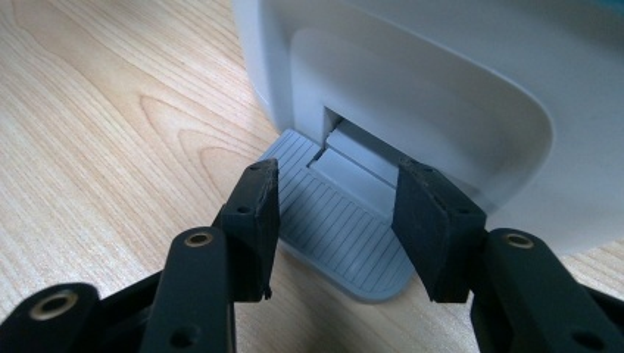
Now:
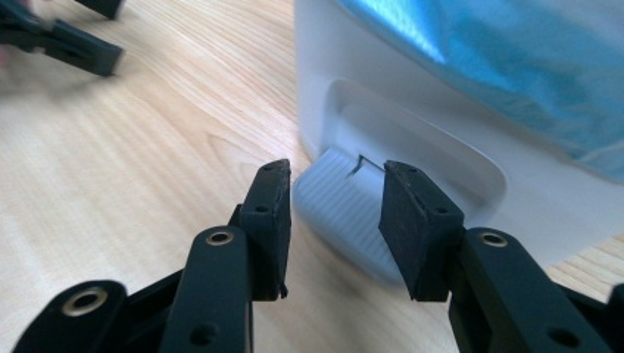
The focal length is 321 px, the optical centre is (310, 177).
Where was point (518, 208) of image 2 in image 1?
[569, 175]
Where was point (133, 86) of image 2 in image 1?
[43, 38]
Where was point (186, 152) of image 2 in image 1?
[109, 119]
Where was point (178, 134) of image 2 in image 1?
[101, 97]
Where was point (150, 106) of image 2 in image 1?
[66, 63]
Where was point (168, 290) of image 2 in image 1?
on the gripper
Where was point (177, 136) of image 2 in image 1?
[98, 99]
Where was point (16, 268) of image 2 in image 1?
out of view
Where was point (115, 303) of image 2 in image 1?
on the gripper
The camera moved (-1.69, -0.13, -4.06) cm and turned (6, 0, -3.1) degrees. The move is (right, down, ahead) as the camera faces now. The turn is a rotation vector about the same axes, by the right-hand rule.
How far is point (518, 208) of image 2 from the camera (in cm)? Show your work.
Match in image 1: (569, 175)
Lens distortion: small
Without the rotation = (569, 175) rotated by (-6, 0, 3.1) degrees = (570, 223)
Disparity in x = 570 − 518 = 52 px
Pixels from centre = 570 − 310 = 260 px
Depth = (focal length × move right − pixels from centre × move ahead) ÷ disparity = (321 × (-1.69) − 260 × (-4.06)) ÷ 52 = (-542.49 − (-1055.6)) ÷ 52 = 513.11 ÷ 52 = 9.9 cm
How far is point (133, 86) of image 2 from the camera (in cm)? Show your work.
Match in image 1: (43, 38)
Lens distortion: small
Without the rotation = (43, 38) rotated by (-6, 0, 3.1) degrees = (60, 63)
Disparity in x = 60 − 133 = -73 px
Pixels from centre = 60 − 310 = -250 px
Depth = (focal length × move right − pixels from centre × move ahead) ÷ disparity = (321 × (-1.69) − (-250) × (-4.06)) ÷ (-73) = (-542.49 − 1015) ÷ (-73) = -1557.49 ÷ (-73) = 21.3 cm
